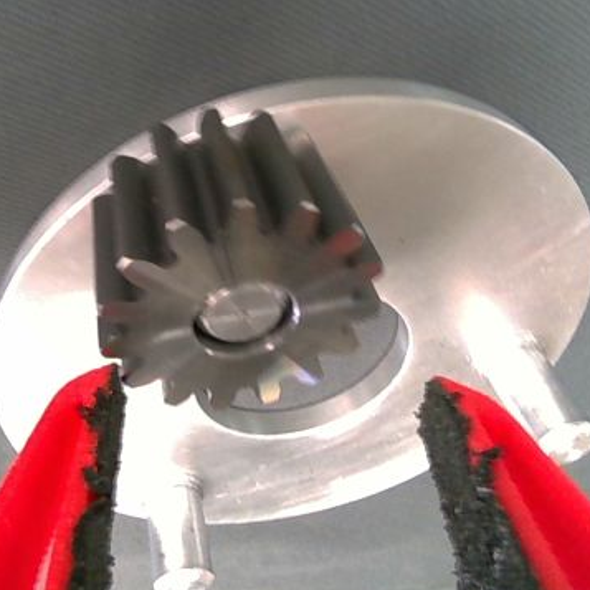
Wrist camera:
[request] Which half of the frame is the better place to drop a tool that must not touch the disc near x=476, y=220, right or left?
[reply] left
[request] If I'm looking into the lens and want the disc near x=476, y=220 moved next to the gear near x=238, y=261, do I move it to my right or left?
[reply] right
